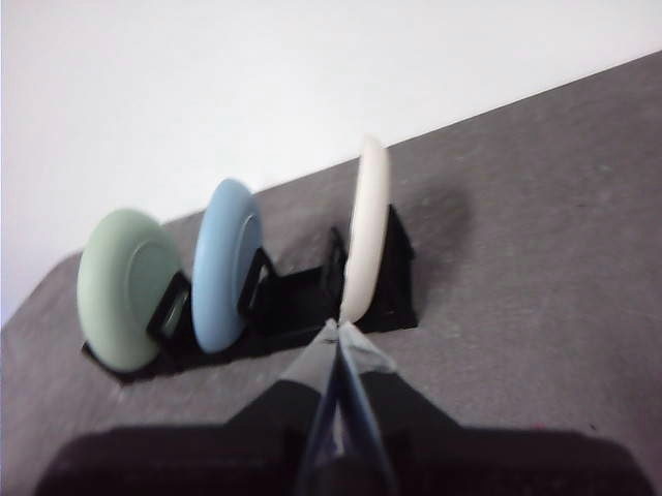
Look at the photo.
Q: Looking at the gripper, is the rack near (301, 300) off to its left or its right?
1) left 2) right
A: 1
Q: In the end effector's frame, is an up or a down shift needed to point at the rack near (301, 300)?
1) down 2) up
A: 1
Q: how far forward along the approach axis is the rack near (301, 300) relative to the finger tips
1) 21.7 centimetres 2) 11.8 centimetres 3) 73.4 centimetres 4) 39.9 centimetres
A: 4
